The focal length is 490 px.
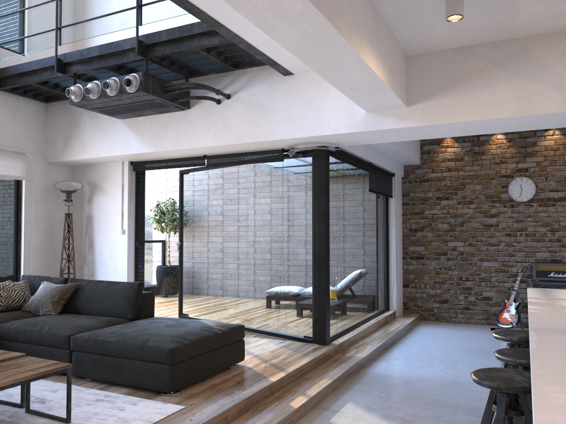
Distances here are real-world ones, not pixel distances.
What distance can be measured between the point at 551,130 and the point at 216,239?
16.1 ft

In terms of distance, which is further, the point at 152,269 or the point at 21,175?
the point at 152,269

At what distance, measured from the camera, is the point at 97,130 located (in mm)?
5814

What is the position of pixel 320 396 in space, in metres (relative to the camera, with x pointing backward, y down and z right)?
(-3.86, 1.39, 0.29)

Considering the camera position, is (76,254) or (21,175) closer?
(21,175)

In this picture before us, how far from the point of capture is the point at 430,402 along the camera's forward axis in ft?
12.8

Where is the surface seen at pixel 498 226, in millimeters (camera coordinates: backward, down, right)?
(-7146, 96, 3147)

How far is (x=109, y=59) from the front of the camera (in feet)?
15.8

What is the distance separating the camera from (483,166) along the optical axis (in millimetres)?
7257

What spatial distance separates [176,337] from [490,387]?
2.21 metres

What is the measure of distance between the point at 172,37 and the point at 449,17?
2.47 meters

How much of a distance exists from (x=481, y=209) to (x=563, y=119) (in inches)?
136

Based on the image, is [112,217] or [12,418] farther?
[112,217]

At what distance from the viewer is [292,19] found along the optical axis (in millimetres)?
2488

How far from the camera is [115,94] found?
15.5 feet

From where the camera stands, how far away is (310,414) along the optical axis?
11.9 ft

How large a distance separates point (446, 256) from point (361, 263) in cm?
192

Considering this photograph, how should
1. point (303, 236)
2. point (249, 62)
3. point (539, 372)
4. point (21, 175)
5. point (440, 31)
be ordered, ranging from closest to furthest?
point (539, 372)
point (440, 31)
point (249, 62)
point (303, 236)
point (21, 175)

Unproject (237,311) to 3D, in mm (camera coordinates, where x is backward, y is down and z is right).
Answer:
(-5961, 1115, -555)

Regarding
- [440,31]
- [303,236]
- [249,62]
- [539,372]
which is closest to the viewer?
[539,372]

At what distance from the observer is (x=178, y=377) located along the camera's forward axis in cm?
345

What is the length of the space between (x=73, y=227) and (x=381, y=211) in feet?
14.1

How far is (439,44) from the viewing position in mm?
3957
